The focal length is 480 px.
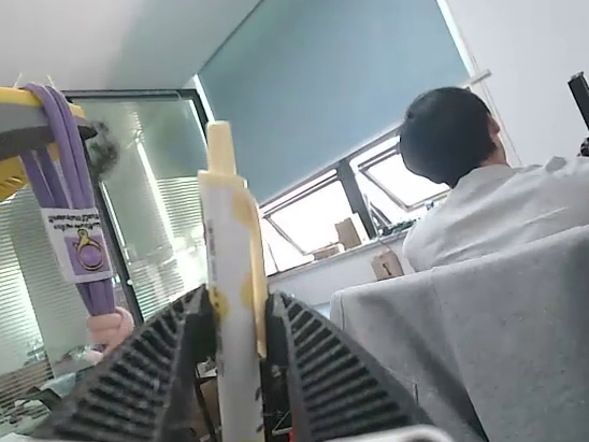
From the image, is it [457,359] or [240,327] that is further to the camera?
[457,359]

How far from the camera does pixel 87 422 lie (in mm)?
84

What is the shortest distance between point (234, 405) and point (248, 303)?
29 millimetres

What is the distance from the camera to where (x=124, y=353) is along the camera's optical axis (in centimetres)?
10.1

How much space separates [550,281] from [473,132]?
437 millimetres

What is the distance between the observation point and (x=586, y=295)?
21.96 inches

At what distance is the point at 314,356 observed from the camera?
10.4cm

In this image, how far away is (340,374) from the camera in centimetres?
9.8

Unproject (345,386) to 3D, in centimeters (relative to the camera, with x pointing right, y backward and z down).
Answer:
(1.0, -9.5, 3.3)

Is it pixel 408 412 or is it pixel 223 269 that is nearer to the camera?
pixel 408 412

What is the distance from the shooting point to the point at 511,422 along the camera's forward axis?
61.0 centimetres

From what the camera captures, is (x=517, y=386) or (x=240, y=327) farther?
(x=517, y=386)

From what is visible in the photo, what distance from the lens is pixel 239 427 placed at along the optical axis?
0.13 m

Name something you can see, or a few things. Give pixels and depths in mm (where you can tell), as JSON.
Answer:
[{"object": "cream pen", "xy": [227, 322], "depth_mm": 128}, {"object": "strap", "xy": [77, 212]}]

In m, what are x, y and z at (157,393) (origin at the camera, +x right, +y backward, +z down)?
(-0.026, -0.092, 0.033)

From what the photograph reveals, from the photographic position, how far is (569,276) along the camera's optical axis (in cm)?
56.8

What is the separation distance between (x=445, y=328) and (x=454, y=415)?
131mm

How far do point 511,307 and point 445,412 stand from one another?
0.20 m
